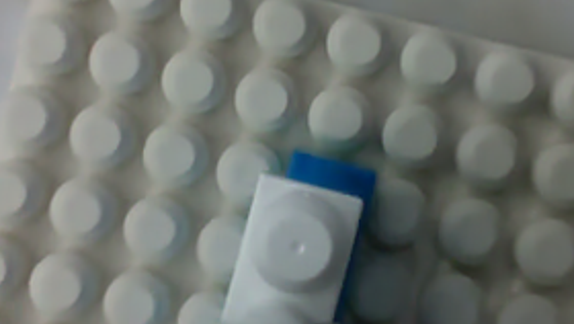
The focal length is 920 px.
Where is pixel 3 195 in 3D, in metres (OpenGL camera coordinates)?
(-0.118, -0.014, -0.387)

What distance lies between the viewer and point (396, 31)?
38.2 cm

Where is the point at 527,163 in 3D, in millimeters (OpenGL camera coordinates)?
(100, 0, -386)

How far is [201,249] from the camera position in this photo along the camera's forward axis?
38.7 centimetres

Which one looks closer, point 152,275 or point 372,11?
point 152,275

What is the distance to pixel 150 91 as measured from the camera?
1.277ft

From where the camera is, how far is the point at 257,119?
15.07 inches

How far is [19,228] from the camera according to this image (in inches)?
15.43

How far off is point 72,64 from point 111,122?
3.0 cm

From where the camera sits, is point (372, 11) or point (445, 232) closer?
point (445, 232)

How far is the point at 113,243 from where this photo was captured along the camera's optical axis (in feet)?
1.284

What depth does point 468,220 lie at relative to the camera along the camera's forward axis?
1.262 ft

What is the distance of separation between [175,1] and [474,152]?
0.458ft

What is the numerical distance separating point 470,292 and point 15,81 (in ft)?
0.694

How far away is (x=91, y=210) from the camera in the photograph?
386 millimetres

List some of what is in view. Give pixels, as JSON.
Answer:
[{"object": "white brick", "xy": [294, 265]}]

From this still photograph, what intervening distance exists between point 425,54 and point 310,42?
1.87 inches

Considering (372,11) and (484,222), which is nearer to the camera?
(484,222)
